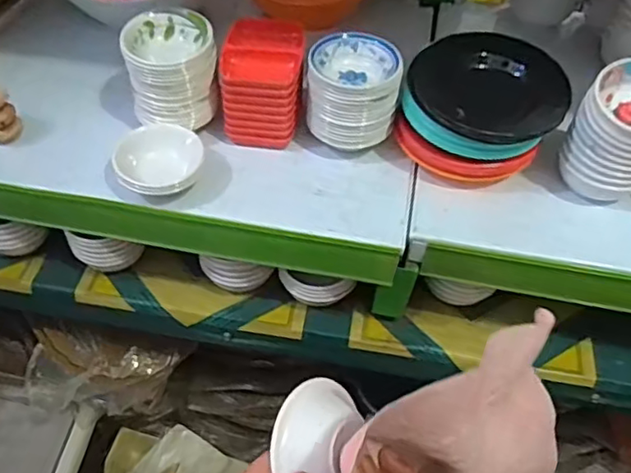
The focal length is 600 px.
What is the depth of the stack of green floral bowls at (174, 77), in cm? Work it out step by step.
Edges: (186, 8), (186, 129)
True span: about 12.2 cm
Span in pixels = 129 - 8 = 121 px
Distance from the camera = focal length * true span / span in pixels = 600 * 12.2 / 121 = 60.5 cm
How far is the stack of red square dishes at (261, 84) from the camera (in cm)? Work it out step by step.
Edges: (265, 18), (252, 147)
True span: about 13.3 cm
Span in pixels = sqrt((265 - 252)^2 + (147 - 18)^2) = 130 px
Distance from the camera = focal length * true span / span in pixels = 600 * 13.3 / 130 = 61.4 cm
